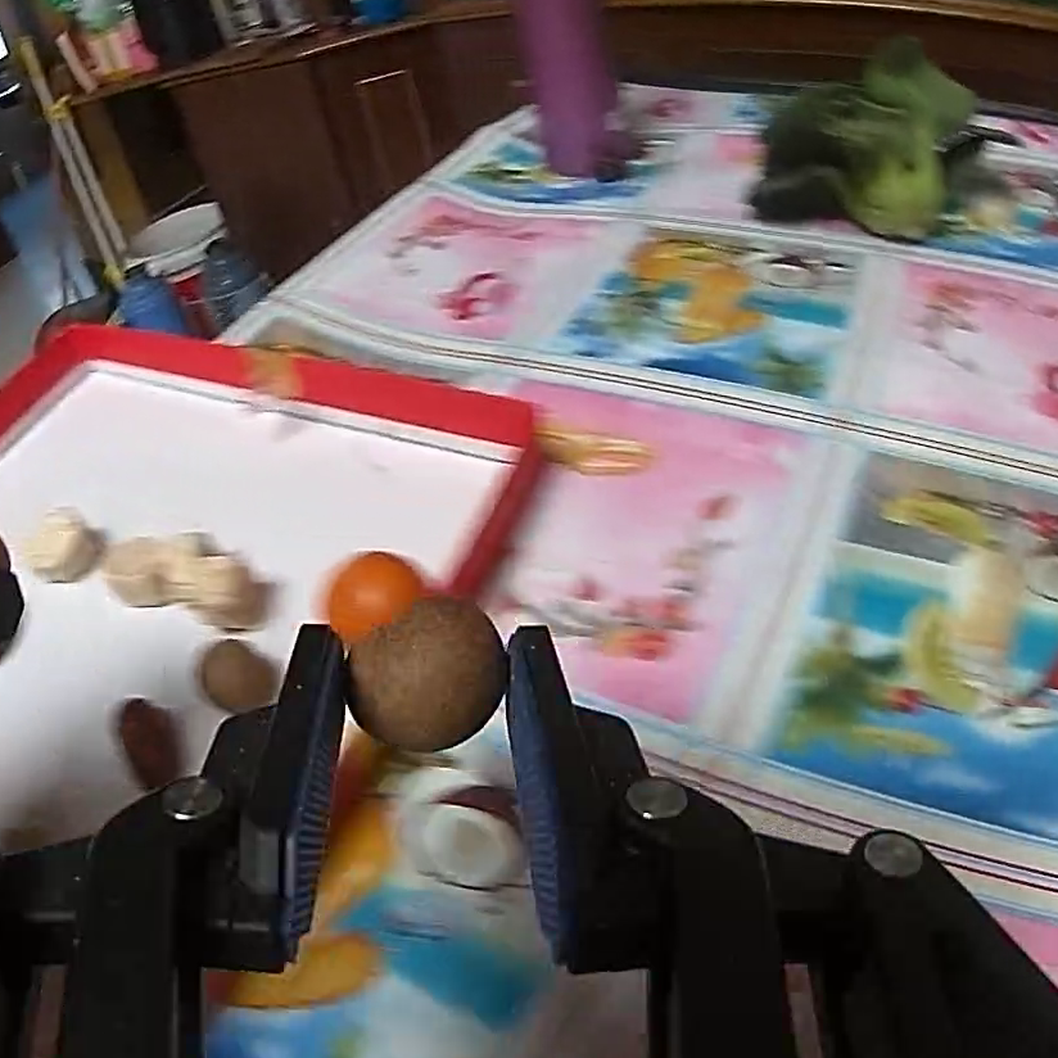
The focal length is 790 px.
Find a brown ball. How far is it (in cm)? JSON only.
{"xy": [421, 673], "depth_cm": 11.1}
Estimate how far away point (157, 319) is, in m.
1.625
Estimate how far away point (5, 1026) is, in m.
0.049
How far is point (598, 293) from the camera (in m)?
0.364
